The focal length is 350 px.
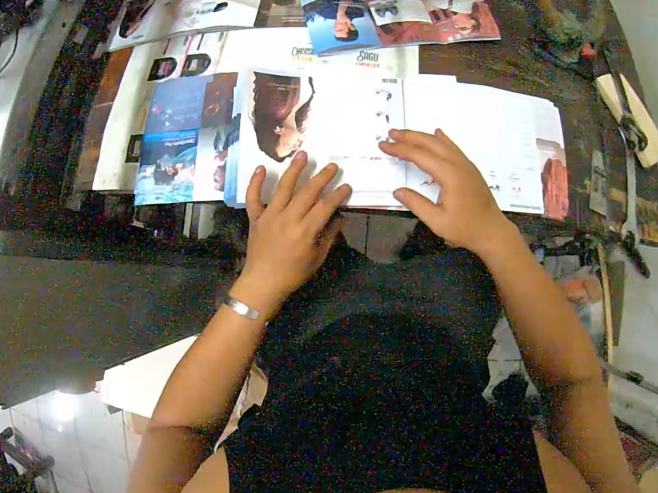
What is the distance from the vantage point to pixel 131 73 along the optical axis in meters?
0.449

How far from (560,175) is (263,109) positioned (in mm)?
423

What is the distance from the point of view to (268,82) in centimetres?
40.8

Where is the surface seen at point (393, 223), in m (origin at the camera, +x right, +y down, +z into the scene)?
(0.076, -0.028, 0.408)

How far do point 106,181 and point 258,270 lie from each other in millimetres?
297

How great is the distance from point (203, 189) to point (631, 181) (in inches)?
26.31

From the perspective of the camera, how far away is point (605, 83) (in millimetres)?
405

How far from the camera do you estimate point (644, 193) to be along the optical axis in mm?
401

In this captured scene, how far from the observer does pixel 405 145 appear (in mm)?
361

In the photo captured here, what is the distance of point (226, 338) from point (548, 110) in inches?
21.36

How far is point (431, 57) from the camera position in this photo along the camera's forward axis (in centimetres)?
43.7

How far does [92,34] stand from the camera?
1.441 feet

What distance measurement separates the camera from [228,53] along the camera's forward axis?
1.474 feet

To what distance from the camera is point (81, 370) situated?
0.410 m

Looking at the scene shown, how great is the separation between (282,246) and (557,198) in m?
0.385

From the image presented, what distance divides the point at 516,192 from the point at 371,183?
0.200 metres

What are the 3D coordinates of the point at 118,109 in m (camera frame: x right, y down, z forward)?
(-0.333, -0.224, 0.445)

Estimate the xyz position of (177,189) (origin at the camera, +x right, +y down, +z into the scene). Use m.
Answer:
(-0.204, -0.079, 0.432)
